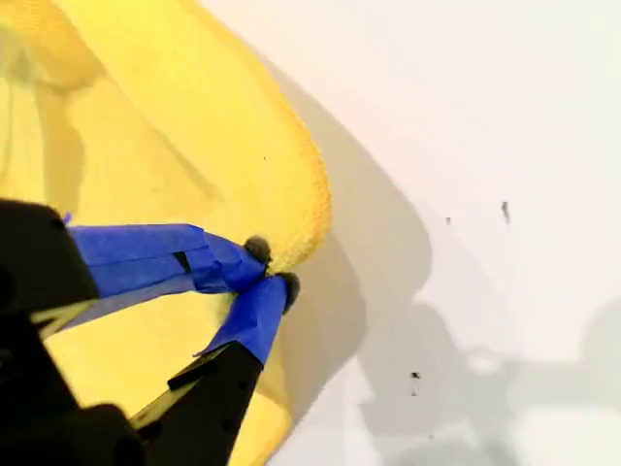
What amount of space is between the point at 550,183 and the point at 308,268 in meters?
0.12

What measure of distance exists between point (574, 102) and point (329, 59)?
0.355 feet

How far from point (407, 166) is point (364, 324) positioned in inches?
3.16

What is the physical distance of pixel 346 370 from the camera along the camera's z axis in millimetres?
226

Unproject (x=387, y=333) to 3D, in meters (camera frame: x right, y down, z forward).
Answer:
(0.036, 0.050, 0.215)

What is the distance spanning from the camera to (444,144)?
0.20 metres

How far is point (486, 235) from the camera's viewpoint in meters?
0.20

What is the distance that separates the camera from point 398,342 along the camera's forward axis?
0.21 meters

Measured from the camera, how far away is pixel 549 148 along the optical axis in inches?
7.26

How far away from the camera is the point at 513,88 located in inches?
7.37

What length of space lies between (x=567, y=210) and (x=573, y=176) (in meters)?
0.01

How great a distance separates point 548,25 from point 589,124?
4.4cm

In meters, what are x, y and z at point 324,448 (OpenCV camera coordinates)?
(0.006, 0.116, 0.237)

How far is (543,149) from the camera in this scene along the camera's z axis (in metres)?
0.18

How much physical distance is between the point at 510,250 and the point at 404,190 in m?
0.05

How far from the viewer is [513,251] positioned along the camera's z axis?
0.19 metres

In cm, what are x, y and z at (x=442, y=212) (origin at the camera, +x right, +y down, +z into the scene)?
(5.9, -0.9, 20.0)

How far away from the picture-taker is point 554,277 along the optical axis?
0.19 m
